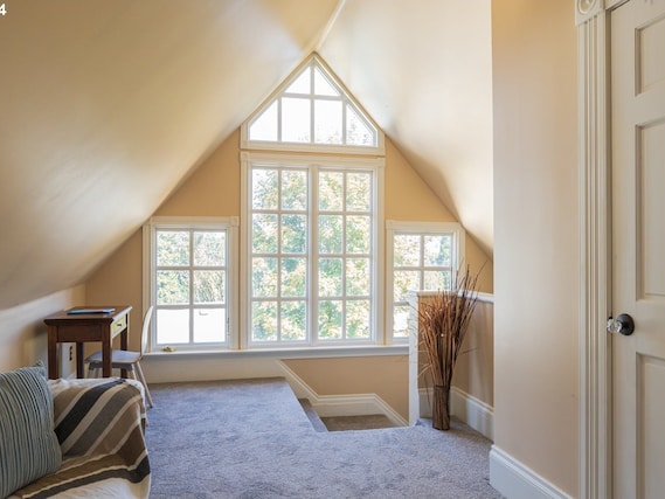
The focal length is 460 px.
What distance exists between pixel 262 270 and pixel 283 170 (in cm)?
102

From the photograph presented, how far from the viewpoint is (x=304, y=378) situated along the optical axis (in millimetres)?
4474

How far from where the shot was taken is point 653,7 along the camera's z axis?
1518 mm

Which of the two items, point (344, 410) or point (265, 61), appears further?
point (344, 410)

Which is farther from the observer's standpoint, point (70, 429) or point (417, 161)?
point (417, 161)

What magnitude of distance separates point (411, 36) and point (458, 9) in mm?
499

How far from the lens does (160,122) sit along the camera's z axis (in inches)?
92.3

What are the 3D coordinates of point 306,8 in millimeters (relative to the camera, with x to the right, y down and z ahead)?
(-176, -1641, 3108)

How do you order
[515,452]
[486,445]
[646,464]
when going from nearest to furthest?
[646,464] → [515,452] → [486,445]

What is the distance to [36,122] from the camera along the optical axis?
1.39m

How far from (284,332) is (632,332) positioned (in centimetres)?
335

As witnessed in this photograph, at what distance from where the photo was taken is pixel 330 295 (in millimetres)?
4648

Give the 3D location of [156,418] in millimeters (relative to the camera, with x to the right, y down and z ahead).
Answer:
(-1273, 1222, 3274)

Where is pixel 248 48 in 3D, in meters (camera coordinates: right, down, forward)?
(-0.50, -1.20, 2.71)

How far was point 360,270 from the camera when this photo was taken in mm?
4707

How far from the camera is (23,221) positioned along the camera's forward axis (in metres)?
1.88

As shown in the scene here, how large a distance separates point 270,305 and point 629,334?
11.0 ft

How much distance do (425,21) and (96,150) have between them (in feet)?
7.36

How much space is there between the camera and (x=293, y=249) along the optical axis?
15.0ft

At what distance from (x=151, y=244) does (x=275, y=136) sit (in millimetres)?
1580

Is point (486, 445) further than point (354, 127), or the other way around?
point (354, 127)

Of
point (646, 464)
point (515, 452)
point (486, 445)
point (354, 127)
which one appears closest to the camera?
point (646, 464)

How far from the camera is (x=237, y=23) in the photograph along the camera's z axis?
89.6 inches
